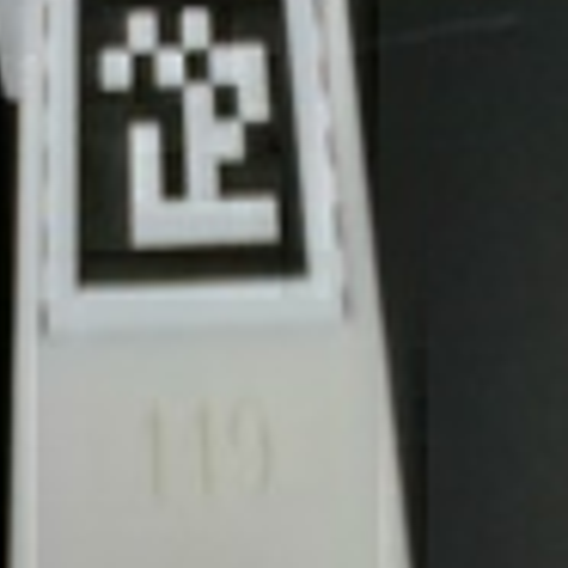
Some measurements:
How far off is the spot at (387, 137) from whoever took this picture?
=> I'd estimate 12.6 centimeters.
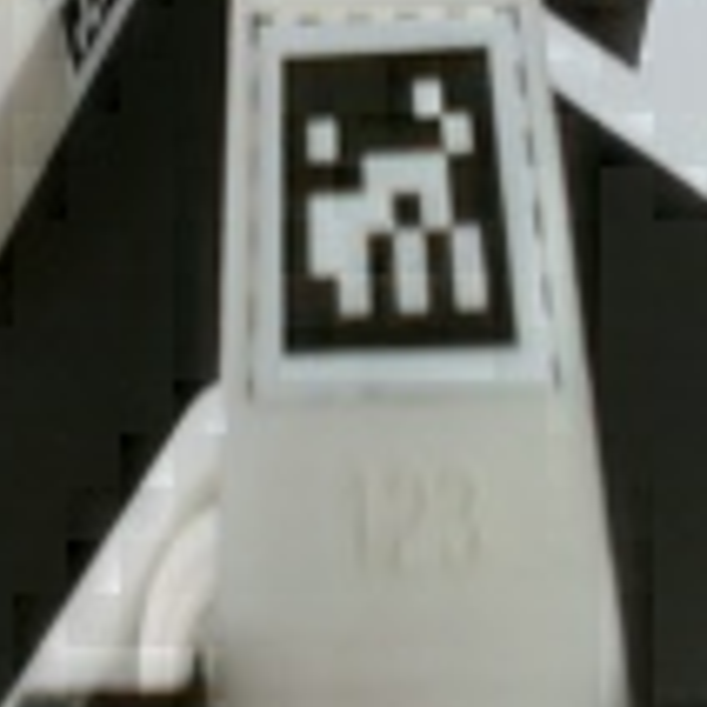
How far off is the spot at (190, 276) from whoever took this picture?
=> I'd estimate 24.6 centimeters.
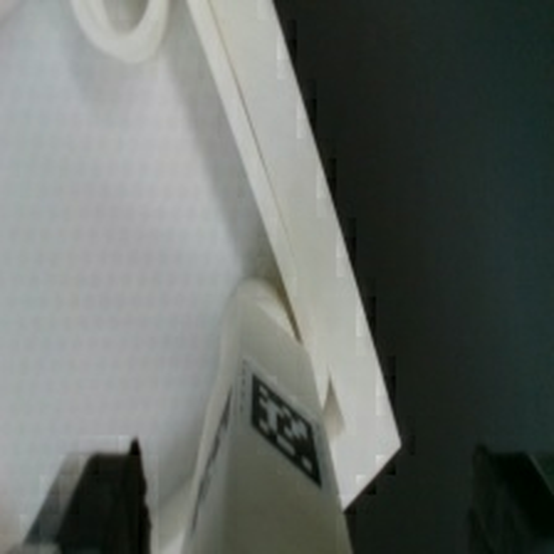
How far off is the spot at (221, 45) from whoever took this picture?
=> I'd estimate 14.8 centimeters.
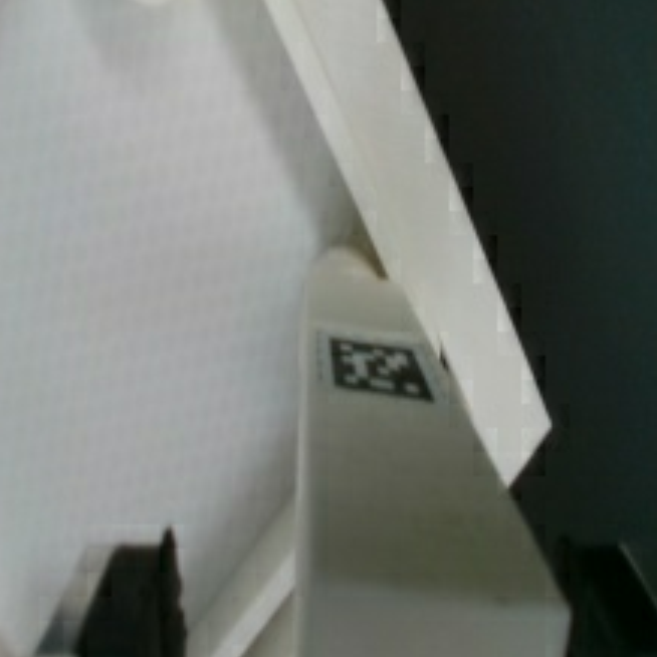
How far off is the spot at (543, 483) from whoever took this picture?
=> I'd estimate 19.9 centimeters.
